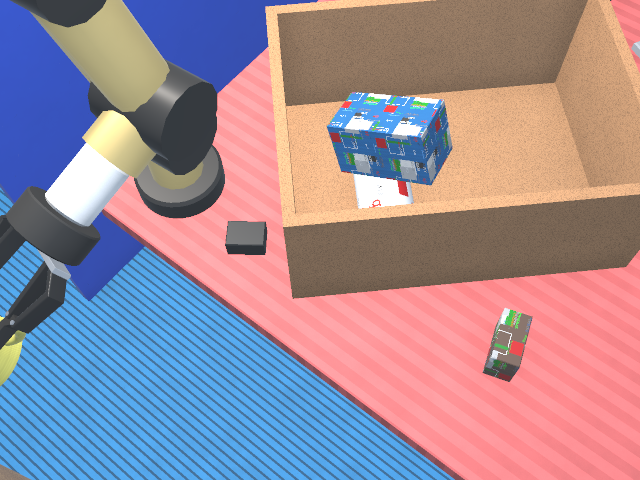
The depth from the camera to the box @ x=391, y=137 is 75.8 cm.
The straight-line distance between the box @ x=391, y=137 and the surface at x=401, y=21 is 18.5 cm.
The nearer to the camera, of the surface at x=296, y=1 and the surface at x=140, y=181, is the surface at x=140, y=181.
